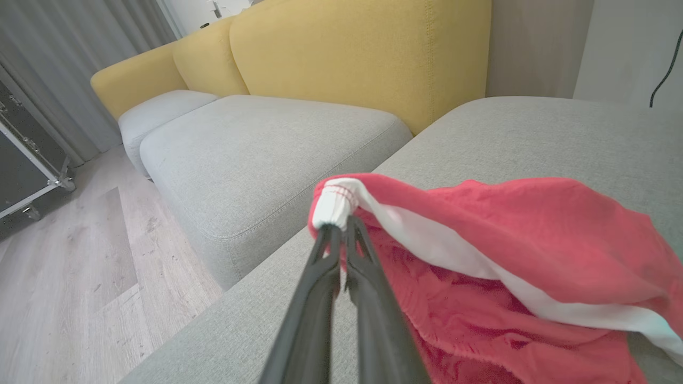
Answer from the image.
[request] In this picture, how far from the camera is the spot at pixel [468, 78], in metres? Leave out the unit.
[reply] 0.696
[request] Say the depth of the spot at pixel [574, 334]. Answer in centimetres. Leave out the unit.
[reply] 15.7
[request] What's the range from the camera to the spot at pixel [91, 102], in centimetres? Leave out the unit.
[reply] 245.4
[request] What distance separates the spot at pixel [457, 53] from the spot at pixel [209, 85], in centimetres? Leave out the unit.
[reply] 167.7
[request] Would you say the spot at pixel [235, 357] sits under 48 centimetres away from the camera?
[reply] yes
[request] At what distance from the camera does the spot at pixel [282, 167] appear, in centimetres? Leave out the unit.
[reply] 55.4
